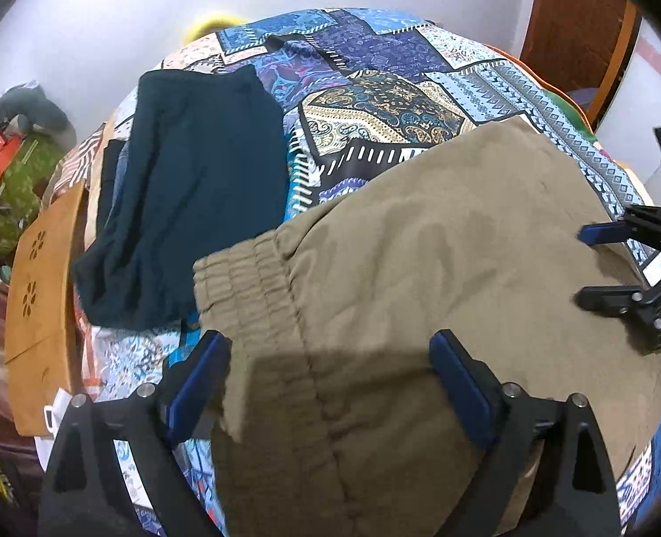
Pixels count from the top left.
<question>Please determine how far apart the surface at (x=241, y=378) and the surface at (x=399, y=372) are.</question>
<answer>Around 0.065 m.</answer>
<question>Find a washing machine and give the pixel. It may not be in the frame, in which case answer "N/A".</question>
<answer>N/A</answer>
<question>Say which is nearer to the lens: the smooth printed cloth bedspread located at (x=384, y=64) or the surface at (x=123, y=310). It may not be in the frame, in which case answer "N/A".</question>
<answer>It's the surface at (x=123, y=310).</answer>
